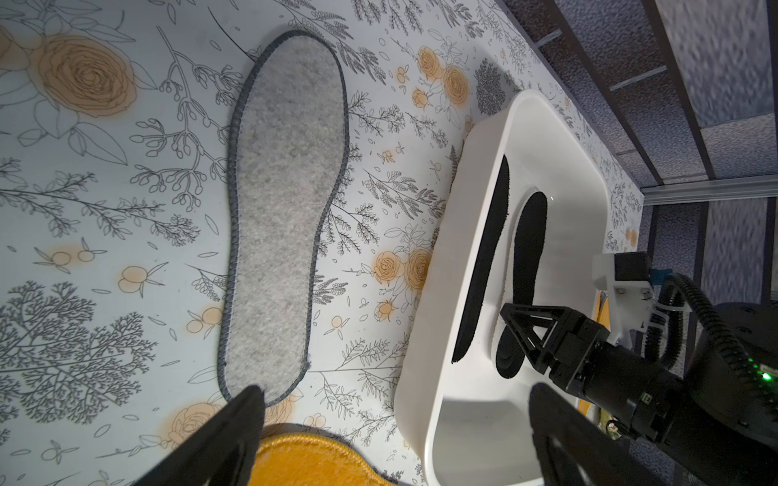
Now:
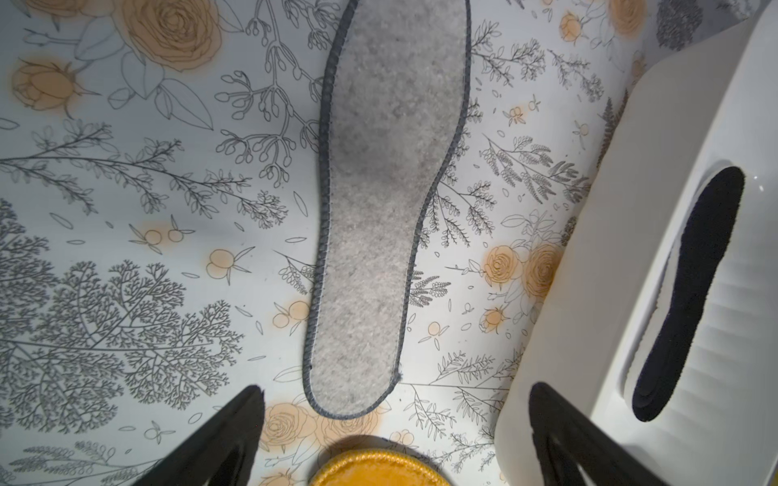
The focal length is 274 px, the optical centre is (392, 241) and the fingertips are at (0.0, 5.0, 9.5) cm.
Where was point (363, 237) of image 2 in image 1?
[269, 248]
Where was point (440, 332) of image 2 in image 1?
[342, 324]
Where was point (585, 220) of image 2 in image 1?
[444, 229]
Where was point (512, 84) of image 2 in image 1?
[382, 134]
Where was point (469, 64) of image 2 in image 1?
[347, 120]
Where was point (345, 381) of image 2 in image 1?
[259, 373]
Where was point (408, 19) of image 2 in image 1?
[298, 88]
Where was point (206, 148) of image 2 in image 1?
[120, 180]
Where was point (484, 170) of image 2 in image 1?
[367, 195]
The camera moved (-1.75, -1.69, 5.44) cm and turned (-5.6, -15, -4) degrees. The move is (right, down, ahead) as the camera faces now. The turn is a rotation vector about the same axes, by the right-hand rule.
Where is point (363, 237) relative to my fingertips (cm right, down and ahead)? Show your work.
Match in image 1: (269, 248)
Lens distortion: small
Without the rotation = (269, 248) rotated by (5.6, 15, 4) degrees = (348, 216)
Shift in y = 216 − 237 = -21 px
Pixels from centre = 216 − 241 = -25 px
Depth = (focal length × move down − pixels from centre × move ahead) / shift = (274 × (-1.69) − (-25) × 5.44) / (-21) = (-463.06 − (-136)) / (-21) = -327.06 / (-21) = 15.6 cm
Right of the camera = (x − centre x) × depth / focal length = (363 − 392) × 15.6 / 274 = -1.7 cm
Down from the camera = (y − centre y) × depth / focal length = (237 − 241) × 15.6 / 274 = -0.2 cm
Offset = (right, down, depth) − fingertips = (-1.7, -0.2, 15.6) − (0.0, 5.0, 9.5) = (-1.7, -5.2, 6.1) cm
Between the fingers? no
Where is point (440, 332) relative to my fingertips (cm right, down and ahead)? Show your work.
Match in image 1: (342, 324)
Lens distortion: small
Without the rotation = (342, 324) rotated by (5.6, 15, 4) degrees = (410, 293)
Shift in y = 293 − 332 = -39 px
Pixels from centre = 293 − 241 = 52 px
Depth = (focal length × move down − pixels from centre × move ahead) / shift = (274 × (-1.69) − 52 × 5.44) / (-39) = (-463.06 − 282.88) / (-39) = -745.94 / (-39) = 19.1 cm
Right of the camera ≈ 3.3 cm
Down from the camera ≈ 6.0 cm
Offset = (right, down, depth) − fingertips = (3.3, 6.0, 19.1) − (0.0, 5.0, 9.5) = (3.3, 1.0, 9.6) cm
Between the fingers? no
